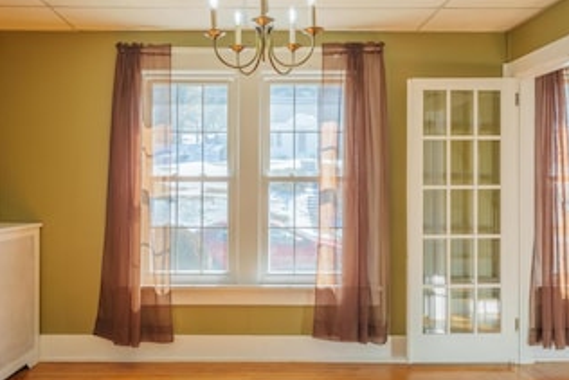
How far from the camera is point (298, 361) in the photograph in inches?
201

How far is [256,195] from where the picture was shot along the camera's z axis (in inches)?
204

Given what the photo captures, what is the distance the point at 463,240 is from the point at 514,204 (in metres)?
0.47

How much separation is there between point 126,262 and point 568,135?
359cm

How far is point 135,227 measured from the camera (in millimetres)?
4950

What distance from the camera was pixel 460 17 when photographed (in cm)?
484

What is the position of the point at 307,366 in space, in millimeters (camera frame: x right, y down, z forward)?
(173, 1378, 5020)

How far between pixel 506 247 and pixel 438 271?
0.54 meters

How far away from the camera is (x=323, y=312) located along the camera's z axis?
499 cm

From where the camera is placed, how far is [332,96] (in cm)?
509

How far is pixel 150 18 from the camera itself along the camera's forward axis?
4782mm

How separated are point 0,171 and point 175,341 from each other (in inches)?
75.6

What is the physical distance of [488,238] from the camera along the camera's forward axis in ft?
16.9

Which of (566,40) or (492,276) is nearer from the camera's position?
(566,40)

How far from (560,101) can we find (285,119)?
2170mm

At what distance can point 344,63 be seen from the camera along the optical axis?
16.7 ft

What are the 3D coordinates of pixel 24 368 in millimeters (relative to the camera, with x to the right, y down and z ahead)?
(-1958, 1341, 4754)

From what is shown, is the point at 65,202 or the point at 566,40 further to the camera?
the point at 65,202

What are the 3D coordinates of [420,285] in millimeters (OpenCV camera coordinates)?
(1048, 745, 5074)

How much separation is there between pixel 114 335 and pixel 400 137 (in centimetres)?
271
